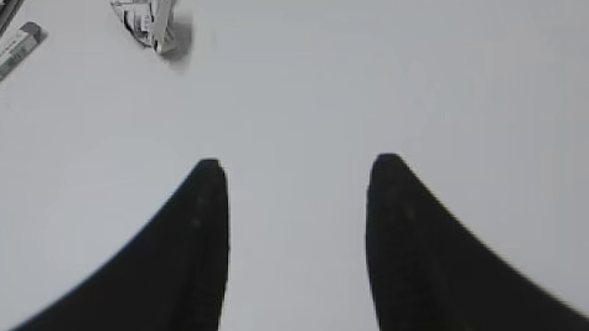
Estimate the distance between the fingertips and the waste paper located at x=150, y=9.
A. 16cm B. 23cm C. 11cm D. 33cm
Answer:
D.
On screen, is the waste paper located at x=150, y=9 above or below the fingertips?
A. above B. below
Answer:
A.
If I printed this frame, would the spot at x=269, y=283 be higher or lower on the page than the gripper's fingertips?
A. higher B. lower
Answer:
B.
